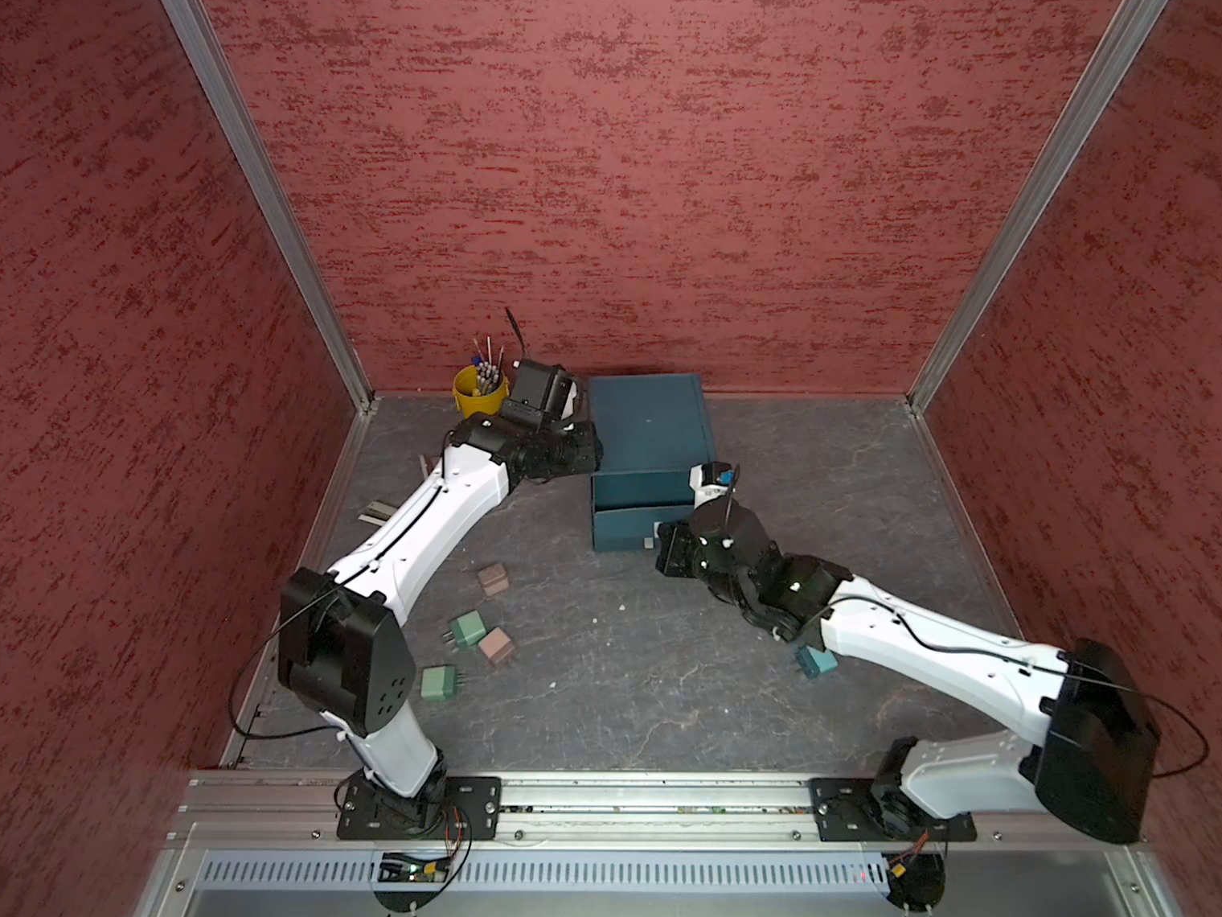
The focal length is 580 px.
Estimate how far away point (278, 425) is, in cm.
97.0
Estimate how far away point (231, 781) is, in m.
0.782
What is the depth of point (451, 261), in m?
1.025
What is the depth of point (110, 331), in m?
0.644
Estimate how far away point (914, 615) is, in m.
0.512
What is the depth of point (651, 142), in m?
0.863
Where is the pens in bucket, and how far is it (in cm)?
(486, 359), 112.2 cm
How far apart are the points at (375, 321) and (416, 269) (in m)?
0.157
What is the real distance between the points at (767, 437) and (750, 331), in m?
0.215
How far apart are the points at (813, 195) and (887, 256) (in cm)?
19.6
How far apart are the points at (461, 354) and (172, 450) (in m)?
0.545
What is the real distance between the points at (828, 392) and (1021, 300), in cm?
39.3
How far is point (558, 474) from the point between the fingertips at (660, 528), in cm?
16.2
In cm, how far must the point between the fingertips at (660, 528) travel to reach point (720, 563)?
20.6
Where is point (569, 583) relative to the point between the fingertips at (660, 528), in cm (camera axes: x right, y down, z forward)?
-13.8, 11.2, 16.0
